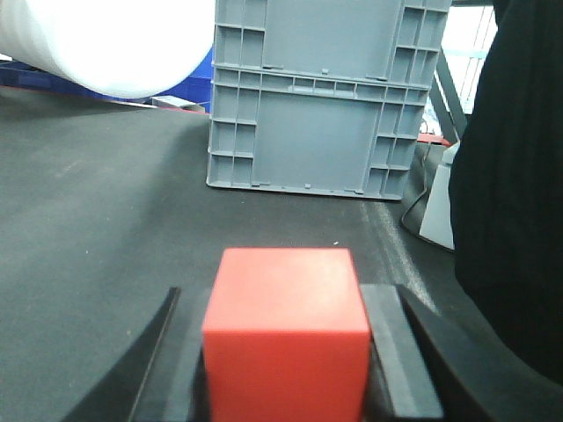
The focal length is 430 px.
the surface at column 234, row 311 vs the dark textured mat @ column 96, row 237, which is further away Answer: The farther one is the dark textured mat @ column 96, row 237.
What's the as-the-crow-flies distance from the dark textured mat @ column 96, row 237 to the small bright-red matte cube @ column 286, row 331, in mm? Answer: About 606 mm apart.
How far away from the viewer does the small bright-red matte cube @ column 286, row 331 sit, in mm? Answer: Maybe 83 mm.
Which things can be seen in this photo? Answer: A red block, dark gripper fingers, a grey plastic crate, a rounded white object, a dark surface and some black material are in view.
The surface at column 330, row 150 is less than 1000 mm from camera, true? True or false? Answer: true
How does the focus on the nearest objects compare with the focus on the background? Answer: The nearest objects look soft and blurry, while the background is sharper.
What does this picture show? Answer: A gripper's dark fingers are at a red block above a dark surface, with a grey ribbed plastic crate and a rounded white object behind.
